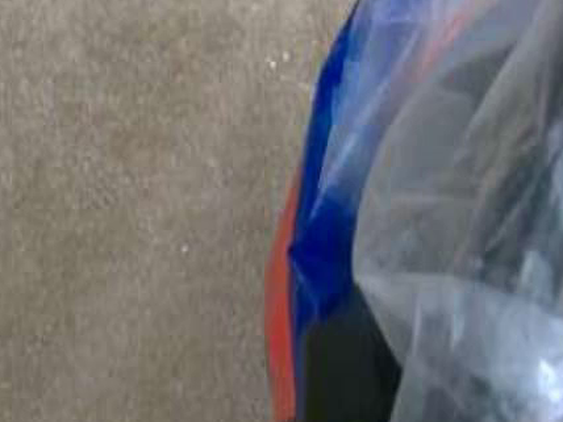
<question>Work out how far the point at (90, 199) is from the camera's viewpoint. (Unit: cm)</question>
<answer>It's roughly 38.7 cm from the lens.</answer>
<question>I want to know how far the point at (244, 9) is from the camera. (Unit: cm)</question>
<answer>Roughly 42.3 cm from the viewpoint.</answer>
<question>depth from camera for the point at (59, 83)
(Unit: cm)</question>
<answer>Somewhere near 39.5 cm.</answer>
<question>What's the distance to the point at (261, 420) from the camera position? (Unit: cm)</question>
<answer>Its depth is about 38.5 cm.</answer>
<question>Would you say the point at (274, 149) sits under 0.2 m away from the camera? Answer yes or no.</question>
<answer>No</answer>
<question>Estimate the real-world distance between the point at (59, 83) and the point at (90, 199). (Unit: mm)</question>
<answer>About 55 mm, straight-line.</answer>
